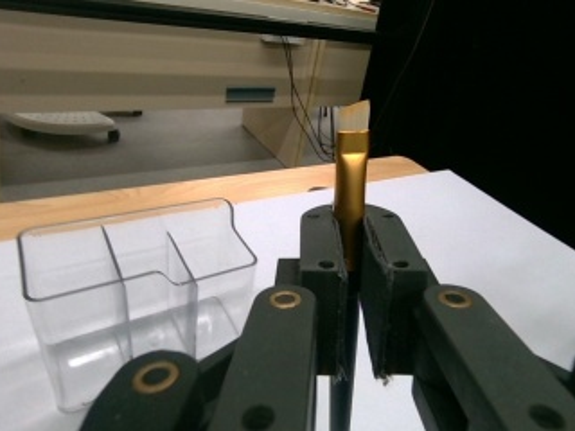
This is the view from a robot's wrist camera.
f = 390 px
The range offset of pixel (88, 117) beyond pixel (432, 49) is 31.5 centimeters.
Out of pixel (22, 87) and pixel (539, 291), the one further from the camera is pixel (22, 87).
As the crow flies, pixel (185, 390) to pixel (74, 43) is 137.8 centimeters.
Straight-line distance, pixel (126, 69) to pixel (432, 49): 105.6 centimeters.
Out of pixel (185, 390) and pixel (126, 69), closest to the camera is pixel (185, 390).
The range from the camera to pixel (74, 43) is 117.1 centimeters.
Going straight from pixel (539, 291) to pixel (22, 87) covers 137.2 centimeters.
